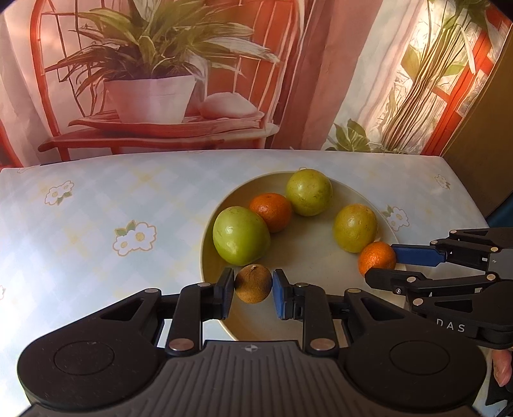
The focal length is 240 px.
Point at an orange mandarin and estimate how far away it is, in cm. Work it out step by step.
Position in the image: (271, 212)
Opposite edges: (260, 194), (287, 225)
Span in the image = sqrt((287 - 260)^2 + (225 - 194)^2) = 41 px
Physical span ≈ 3.8 cm
Depth = focal length * physical span / span in the image = 240 * 3.8 / 41 = 22.2 cm
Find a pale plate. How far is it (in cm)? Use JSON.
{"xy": [308, 269], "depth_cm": 21.2}
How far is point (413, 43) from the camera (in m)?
0.260
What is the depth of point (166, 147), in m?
0.385
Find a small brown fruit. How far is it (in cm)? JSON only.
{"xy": [253, 284], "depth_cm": 14.3}
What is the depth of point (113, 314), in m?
0.073
